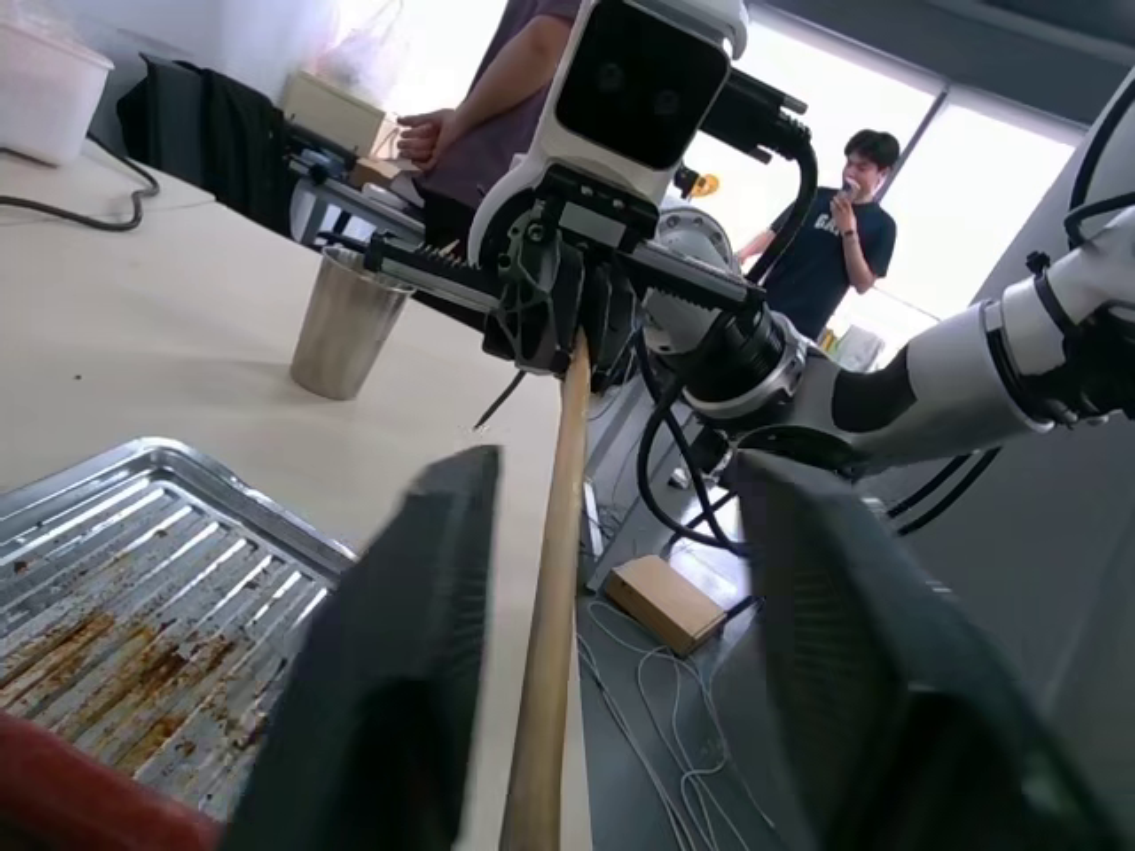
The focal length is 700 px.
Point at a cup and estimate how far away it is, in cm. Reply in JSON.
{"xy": [350, 323], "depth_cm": 45.2}
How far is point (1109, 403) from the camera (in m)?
0.287
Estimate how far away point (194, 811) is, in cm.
17.9
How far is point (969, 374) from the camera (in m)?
0.322
